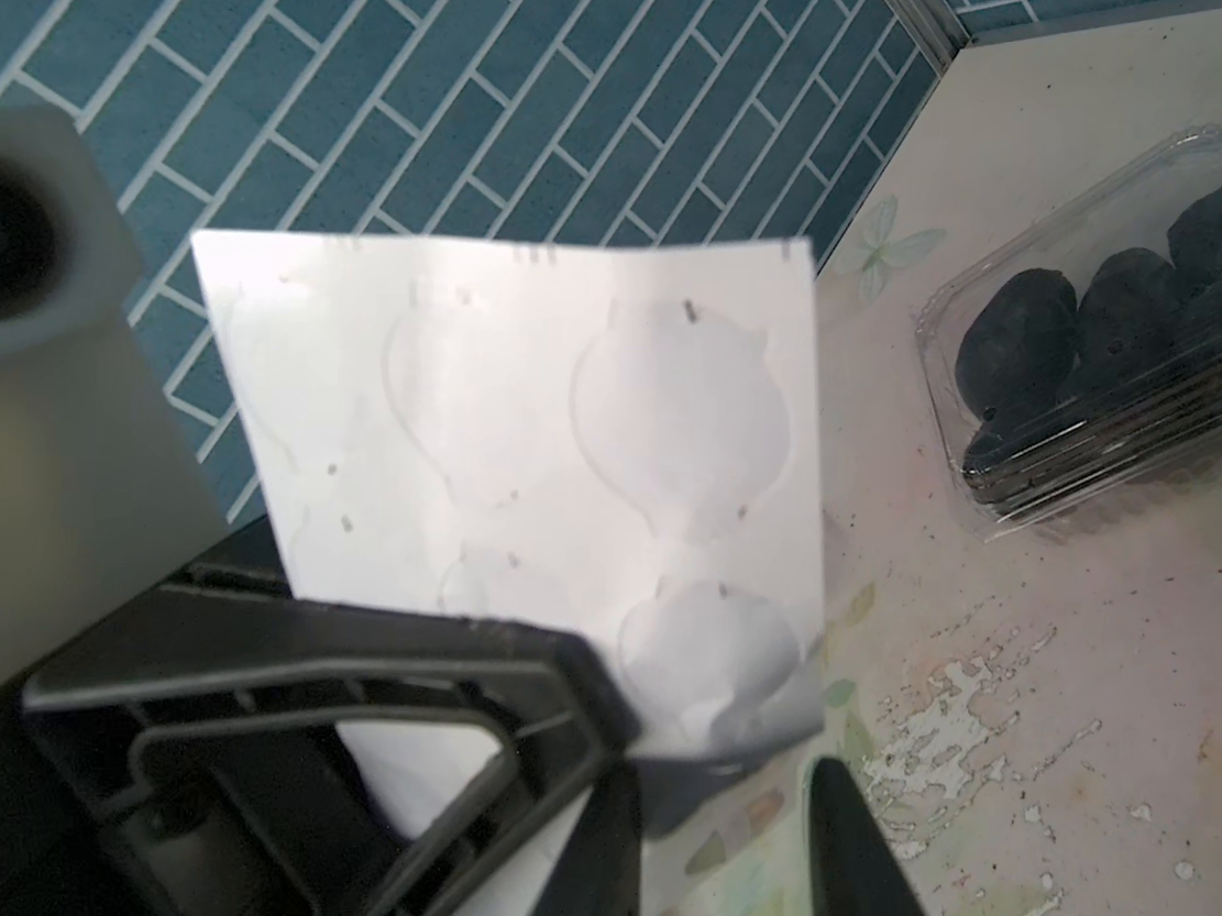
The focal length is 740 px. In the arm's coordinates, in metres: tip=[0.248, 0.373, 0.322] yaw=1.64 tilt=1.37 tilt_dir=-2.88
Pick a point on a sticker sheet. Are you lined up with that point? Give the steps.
Sticker sheet: pixel (528, 425)
Going straight down, the gripper lands at: (709, 790)
Error right in the picture ≈ 0.017 m, ignoring height (the point only appears left of the landing spot because of the viewpoint)
Error up in the picture ≈ 0.017 m
Picture right, in the arm's axes = (cos(yaw), sin(yaw)) = (cos(1.64), sin(1.64)) = (-0.069, 0.998)
Picture up, in the arm's axes = (-sin(yaw), cos(yaw)) = (-0.998, -0.069)
Move = error right * picture right + error up * picture up = 0.017 * (-0.069, 0.998) + 0.017 * (-0.998, -0.069) = (-0.018, 0.016) m
New position = tip + move = (0.248, 0.373) + (-0.018, 0.016) = (0.230, 0.389) m
Distance to move = sqrt((-0.018)^2 + 0.016^2) = 0.024 m
Lined up (within 0.02 m)? 0.024 >= 0.02, so no
